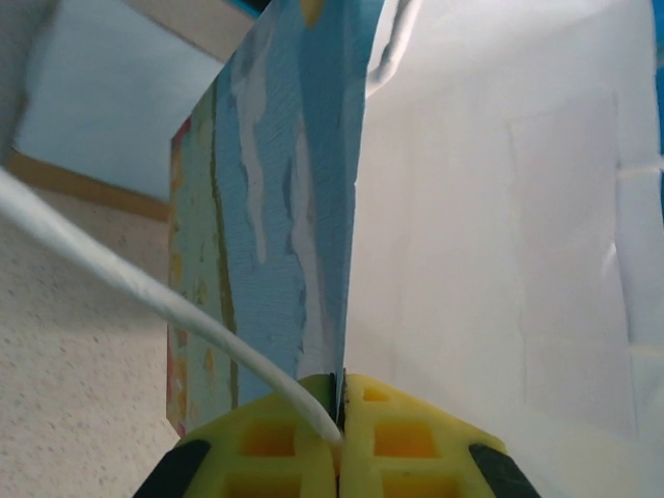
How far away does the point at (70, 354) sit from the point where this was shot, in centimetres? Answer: about 36.4 cm
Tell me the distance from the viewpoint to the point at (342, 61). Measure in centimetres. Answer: about 9.0 cm
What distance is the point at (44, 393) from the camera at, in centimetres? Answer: about 34.4 cm
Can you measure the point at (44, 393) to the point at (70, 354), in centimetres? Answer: about 3.6 cm
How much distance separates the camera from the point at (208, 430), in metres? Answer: about 0.065 m
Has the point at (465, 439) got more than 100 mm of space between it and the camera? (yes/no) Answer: no
